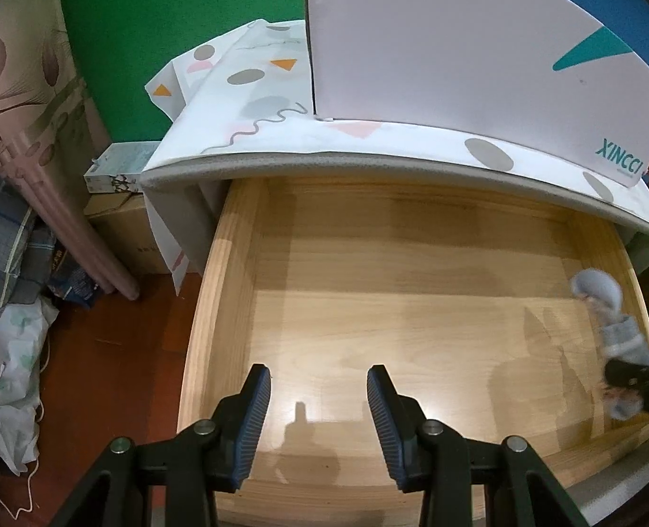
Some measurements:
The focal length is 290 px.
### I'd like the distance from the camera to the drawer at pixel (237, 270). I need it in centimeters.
Roughly 19.4 cm.

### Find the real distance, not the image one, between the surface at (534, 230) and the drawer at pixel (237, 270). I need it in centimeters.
My estimate is 31.9 cm.

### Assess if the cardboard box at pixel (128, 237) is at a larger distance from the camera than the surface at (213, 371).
yes

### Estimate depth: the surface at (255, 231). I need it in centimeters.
24.1 cm from the camera.

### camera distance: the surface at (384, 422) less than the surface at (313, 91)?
yes

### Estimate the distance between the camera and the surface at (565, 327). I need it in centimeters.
I'd say 21.4 cm.

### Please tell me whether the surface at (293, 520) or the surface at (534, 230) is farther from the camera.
I think the surface at (534, 230).

